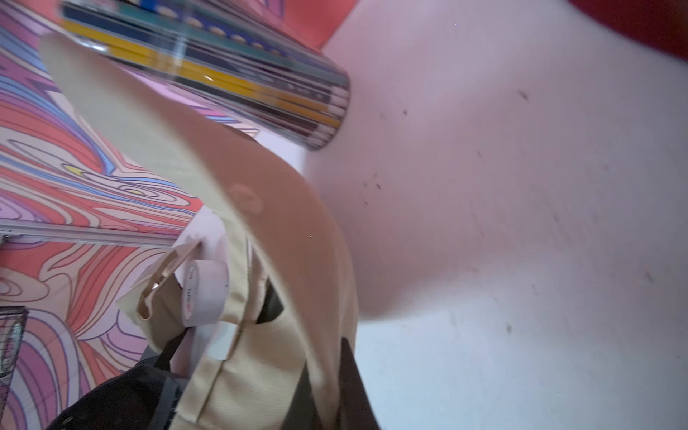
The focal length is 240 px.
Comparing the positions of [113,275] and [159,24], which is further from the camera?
[113,275]

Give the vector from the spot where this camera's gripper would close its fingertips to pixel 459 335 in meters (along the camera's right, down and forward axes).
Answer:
(0.070, 0.012, 0.039)

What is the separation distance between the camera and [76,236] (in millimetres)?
672

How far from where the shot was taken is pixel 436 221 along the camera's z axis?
15.3 cm

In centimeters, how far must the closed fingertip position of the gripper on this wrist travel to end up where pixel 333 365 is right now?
2.2

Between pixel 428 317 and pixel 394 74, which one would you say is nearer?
pixel 428 317

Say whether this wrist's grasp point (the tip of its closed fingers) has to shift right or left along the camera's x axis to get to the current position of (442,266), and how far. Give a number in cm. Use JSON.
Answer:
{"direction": "right", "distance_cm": 6.6}

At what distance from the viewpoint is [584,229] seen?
103 millimetres

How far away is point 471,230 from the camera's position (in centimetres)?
13.7

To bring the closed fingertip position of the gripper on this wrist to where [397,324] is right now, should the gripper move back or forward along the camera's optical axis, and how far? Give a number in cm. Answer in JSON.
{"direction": "forward", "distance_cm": 6.8}

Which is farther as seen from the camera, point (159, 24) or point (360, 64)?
point (360, 64)

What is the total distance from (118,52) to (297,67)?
11.7 centimetres

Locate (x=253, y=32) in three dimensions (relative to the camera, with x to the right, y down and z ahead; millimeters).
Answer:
(-57, -124, 175)

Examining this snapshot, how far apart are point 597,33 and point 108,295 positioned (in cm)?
100.1

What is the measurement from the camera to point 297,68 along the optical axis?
19.9cm

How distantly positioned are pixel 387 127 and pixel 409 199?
0.062 meters

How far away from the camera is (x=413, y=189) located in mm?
169

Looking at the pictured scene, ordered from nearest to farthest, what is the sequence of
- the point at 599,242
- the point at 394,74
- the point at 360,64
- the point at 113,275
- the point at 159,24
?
the point at 599,242, the point at 159,24, the point at 394,74, the point at 360,64, the point at 113,275

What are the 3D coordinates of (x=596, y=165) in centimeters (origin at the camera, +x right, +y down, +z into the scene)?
(11.4, -2.0, 10.3)

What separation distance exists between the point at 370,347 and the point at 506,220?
120 millimetres

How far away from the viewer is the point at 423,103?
173 millimetres

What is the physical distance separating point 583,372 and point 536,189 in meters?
0.074

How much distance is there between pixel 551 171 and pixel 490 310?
70 millimetres

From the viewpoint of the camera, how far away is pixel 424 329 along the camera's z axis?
0.490 feet

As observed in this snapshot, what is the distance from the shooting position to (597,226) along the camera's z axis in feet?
0.330

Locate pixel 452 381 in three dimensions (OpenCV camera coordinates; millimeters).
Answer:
(66, 86, 133)

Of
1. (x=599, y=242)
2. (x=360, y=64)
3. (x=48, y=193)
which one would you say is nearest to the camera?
(x=599, y=242)
